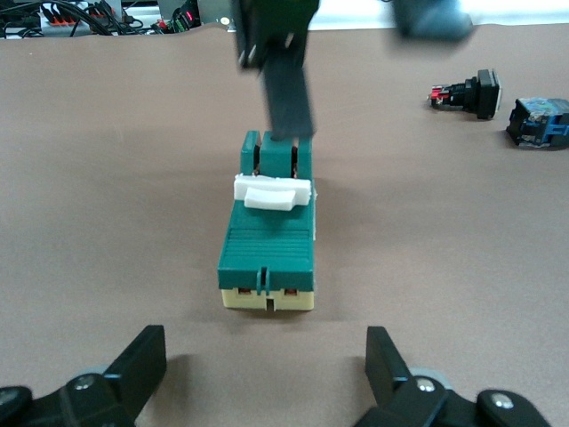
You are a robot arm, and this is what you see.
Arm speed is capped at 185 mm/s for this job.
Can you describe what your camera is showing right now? A teal and cream electrical component with a white lever sits on a brownish tabletop, with black gripper parts around it, two small dark components off to the right and cables in the background.
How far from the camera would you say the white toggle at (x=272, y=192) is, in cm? 16.7 cm
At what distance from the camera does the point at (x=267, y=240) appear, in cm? 16.4 cm
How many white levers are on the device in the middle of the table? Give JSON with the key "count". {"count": 1}
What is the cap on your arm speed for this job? My arm speed is capped at 185 mm/s.
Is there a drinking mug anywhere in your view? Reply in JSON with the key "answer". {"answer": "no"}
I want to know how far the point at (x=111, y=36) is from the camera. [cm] 67.0 cm
